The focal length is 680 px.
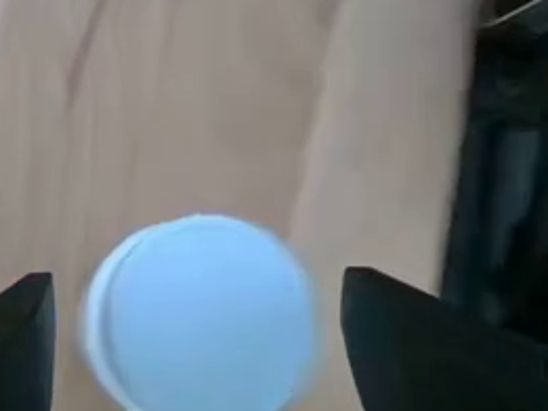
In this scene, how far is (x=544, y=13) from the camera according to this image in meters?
0.19

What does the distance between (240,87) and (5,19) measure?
69 millimetres

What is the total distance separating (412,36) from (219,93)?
6.2 cm

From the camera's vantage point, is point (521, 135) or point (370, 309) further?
point (521, 135)

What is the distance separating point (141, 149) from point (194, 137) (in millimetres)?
15

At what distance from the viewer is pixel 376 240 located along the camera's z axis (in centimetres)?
19.9

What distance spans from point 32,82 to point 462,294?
0.13 meters

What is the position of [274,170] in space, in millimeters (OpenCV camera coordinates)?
(-1, -10, 193)

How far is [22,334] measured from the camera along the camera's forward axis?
0.08m

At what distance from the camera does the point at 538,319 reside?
0.672ft

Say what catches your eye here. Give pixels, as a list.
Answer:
- white pill bottle [202,321]

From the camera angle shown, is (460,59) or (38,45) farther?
(460,59)

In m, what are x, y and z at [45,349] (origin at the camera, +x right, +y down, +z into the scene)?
(-0.032, 0.020, 0.093)

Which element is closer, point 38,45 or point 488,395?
point 488,395

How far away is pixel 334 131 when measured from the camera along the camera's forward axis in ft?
0.66

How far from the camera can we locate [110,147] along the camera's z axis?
0.18m

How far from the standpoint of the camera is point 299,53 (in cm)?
20.0

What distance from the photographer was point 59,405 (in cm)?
16.6
